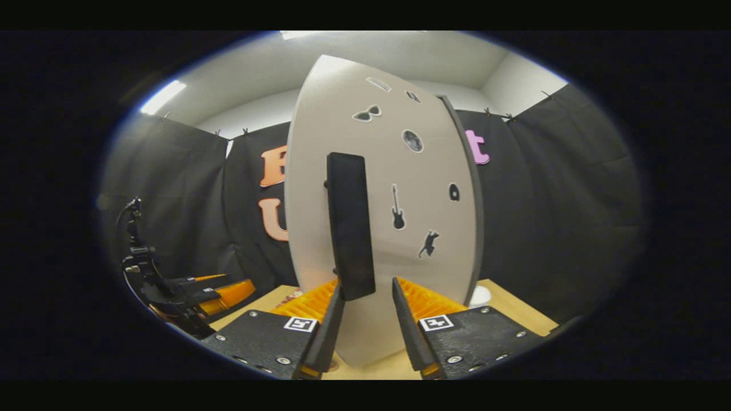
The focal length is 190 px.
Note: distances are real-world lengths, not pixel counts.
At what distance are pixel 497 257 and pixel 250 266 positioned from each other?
1.502m

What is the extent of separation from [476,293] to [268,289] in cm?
112.6

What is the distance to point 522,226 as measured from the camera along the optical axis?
2.679ft

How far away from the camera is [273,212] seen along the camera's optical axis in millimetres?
914

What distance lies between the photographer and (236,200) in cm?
90.2

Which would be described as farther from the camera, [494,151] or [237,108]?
[237,108]

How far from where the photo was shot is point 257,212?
92.4 centimetres

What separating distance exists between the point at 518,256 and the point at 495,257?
0.628ft

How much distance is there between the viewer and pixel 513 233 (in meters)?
0.832

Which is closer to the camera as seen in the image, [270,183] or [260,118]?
[270,183]

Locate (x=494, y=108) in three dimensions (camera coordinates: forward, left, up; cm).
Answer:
(158.5, -170.0, 153.8)

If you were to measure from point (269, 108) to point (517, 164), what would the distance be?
218.5cm

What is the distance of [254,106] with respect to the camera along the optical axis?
136.5 cm

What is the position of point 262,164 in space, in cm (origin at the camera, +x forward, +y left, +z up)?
(93.1, 62.3, 31.3)

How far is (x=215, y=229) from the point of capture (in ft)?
2.647

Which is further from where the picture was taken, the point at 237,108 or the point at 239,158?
the point at 237,108

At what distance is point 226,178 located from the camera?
889 millimetres

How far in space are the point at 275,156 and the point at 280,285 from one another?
87.8 centimetres

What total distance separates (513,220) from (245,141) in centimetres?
180.5

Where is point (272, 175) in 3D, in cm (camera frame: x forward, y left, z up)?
(92.0, 53.3, 22.3)

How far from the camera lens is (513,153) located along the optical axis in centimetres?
85.3
